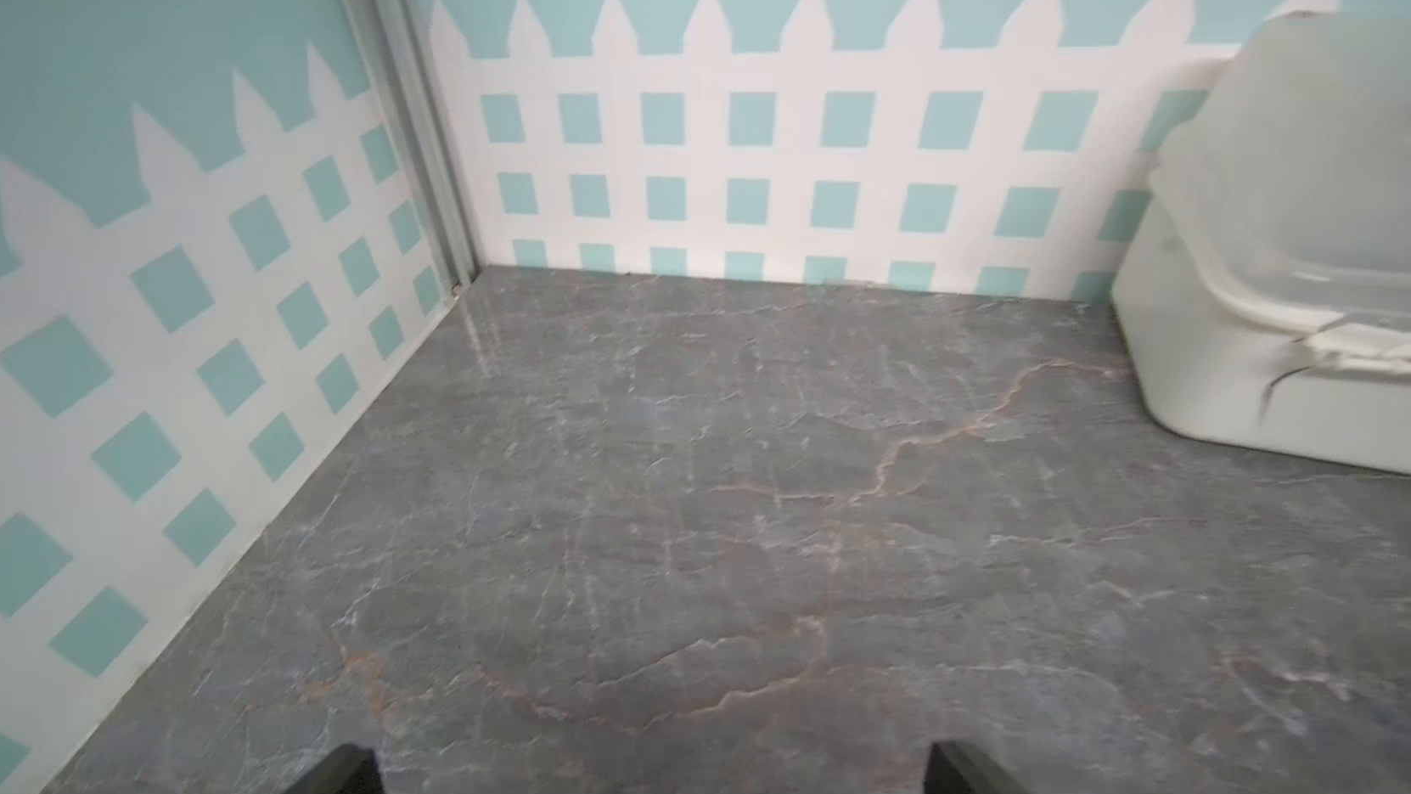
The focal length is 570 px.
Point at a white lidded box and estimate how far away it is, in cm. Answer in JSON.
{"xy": [1277, 361], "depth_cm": 24.0}
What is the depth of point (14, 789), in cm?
24.3
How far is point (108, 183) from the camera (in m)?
0.259
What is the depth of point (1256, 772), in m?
0.181
